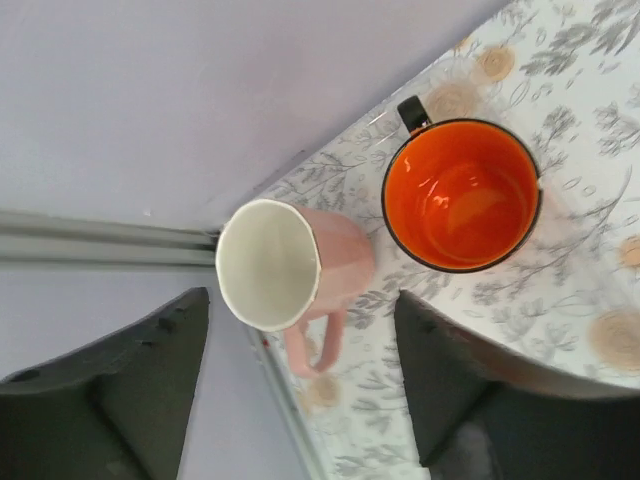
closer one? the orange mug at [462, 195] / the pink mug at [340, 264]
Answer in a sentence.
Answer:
Between the orange mug at [462, 195] and the pink mug at [340, 264], the one closer to the camera is the pink mug.
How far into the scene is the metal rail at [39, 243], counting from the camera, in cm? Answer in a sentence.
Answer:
The metal rail at [39, 243] sits 29.8 cm from the camera.
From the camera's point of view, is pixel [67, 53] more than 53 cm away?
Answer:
no
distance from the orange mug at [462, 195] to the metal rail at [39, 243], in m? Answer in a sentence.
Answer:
Measured point to point, the orange mug at [462, 195] and the metal rail at [39, 243] are 0.310 m apart.
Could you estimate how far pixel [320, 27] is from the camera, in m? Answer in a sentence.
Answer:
Relative to the camera, pixel [320, 27] sits at a depth of 0.276 m.
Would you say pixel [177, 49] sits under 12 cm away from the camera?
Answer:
no
